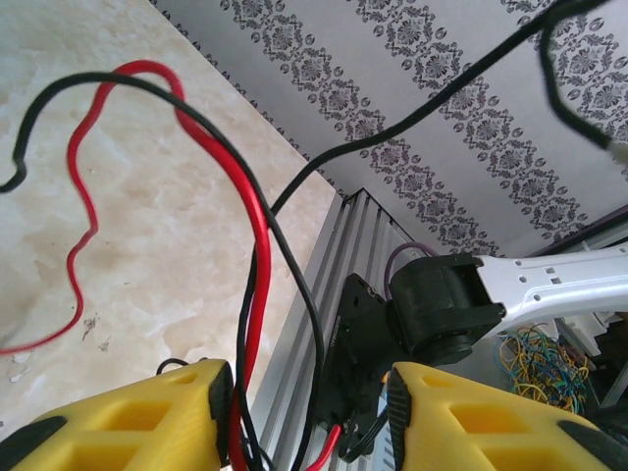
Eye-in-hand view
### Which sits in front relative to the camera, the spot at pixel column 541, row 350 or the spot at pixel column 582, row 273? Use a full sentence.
Looking at the spot at pixel column 541, row 350 and the spot at pixel column 582, row 273, what sits nearer the lens is the spot at pixel column 582, row 273.

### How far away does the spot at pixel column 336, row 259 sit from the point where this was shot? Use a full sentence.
The range from the camera to the spot at pixel column 336, row 259 is 48.8 centimetres.

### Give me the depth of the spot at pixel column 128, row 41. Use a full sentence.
The distance from the camera to the spot at pixel column 128, row 41 comes out to 42.0 centimetres.

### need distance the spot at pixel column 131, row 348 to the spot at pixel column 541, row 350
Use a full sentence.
The distance separating the spot at pixel column 131, row 348 and the spot at pixel column 541, row 350 is roughly 66.5 centimetres.

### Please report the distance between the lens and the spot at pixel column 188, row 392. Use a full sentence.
From the lens, the spot at pixel column 188, row 392 is about 7.3 centimetres away.

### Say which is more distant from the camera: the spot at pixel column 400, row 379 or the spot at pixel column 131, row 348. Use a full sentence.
Checking the spot at pixel column 400, row 379 against the spot at pixel column 131, row 348, the farther from the camera turns out to be the spot at pixel column 131, row 348.

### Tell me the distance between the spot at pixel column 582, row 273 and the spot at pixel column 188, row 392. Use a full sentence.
The 3D distance between the spot at pixel column 582, row 273 and the spot at pixel column 188, row 392 comes to 37.0 centimetres.

